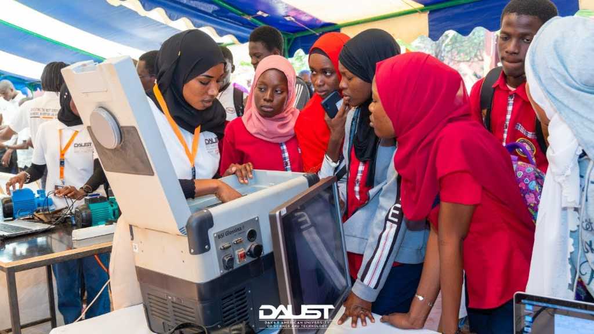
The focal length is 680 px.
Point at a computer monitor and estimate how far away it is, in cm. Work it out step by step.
Location: (311, 255)
Edges: (311, 187), (311, 332)
Size in the image = 332 - 187 = 145 px
True size: about 38.1 cm
Depth = focal length * true size / size in the image = 680 * 38.1 / 145 = 178.7 cm
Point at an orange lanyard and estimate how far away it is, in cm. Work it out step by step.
Location: (178, 132)
Edges: (154, 86), (195, 177)
Size in the image = sqrt((195 - 154)^2 + (177 - 86)^2) = 100 px
True size: about 34.2 cm
Depth = focal length * true size / size in the image = 680 * 34.2 / 100 = 232.6 cm
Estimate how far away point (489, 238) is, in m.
1.99
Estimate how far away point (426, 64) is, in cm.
197.5
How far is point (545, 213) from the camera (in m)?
1.86
